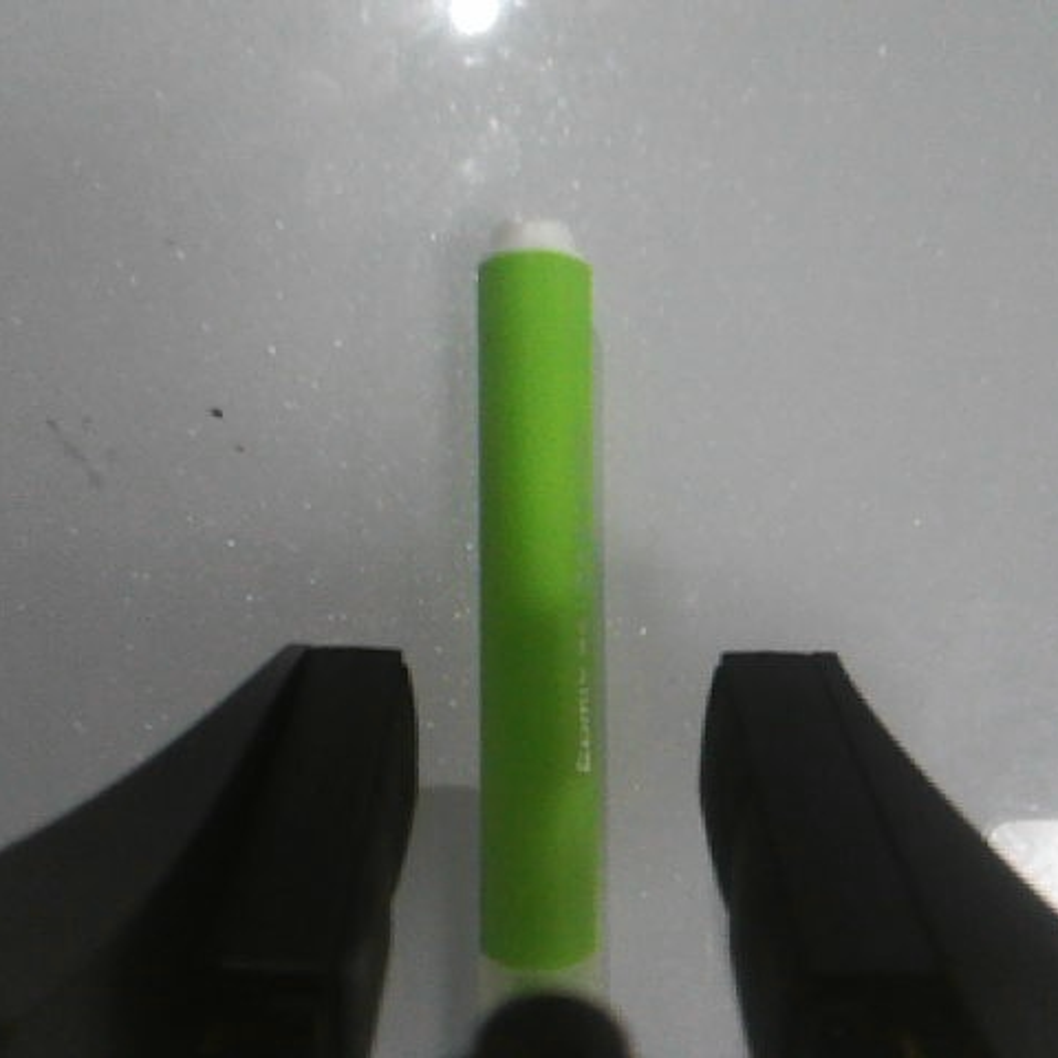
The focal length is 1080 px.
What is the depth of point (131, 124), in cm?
15.9
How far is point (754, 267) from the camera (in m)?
0.15
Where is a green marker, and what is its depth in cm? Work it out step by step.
Pixel: (541, 556)
Edge pixels: (482, 611), (601, 611)
Apparent size = 601 − 482 = 119 px
Real size ≈ 1.5 cm
Depth = focal length × real size ÷ apparent size = 1080 × 1.5 ÷ 119 = 13.6 cm
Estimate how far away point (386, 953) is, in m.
0.09
